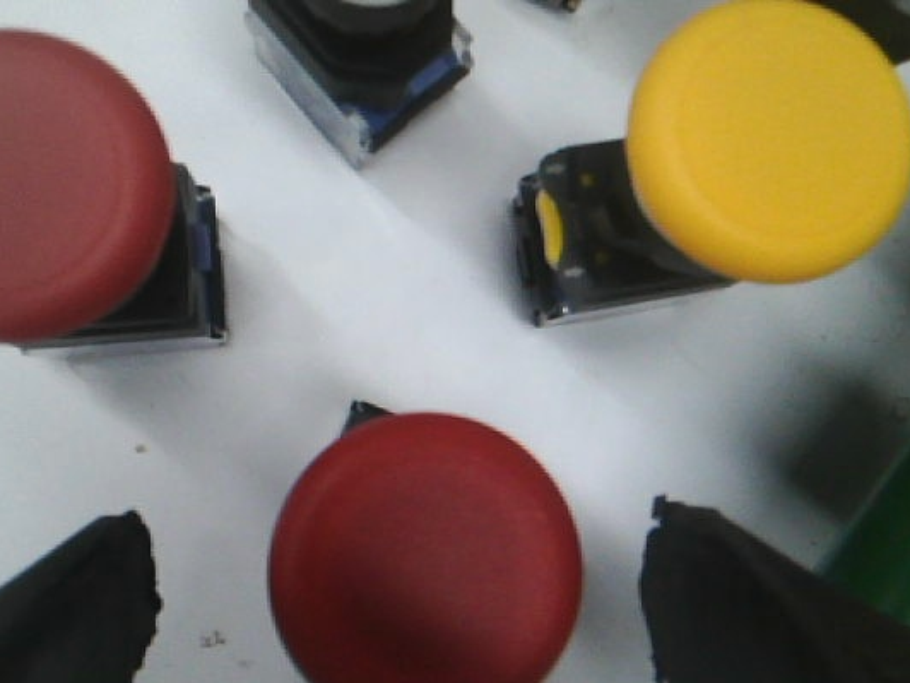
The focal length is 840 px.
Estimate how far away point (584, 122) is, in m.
0.188
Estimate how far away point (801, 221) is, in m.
0.109
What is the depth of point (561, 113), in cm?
18.7
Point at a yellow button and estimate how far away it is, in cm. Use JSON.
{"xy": [770, 141], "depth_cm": 10.9}
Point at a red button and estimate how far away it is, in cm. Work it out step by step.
Position in the image: (428, 565)
Endpoints: (271, 573), (580, 573)
Size in pixels = 580 − 271 = 309 px
True size ≈ 3.8 cm
Depth = focal length × true size / size in pixels = 840 × 3.8 / 309 = 10.3 cm
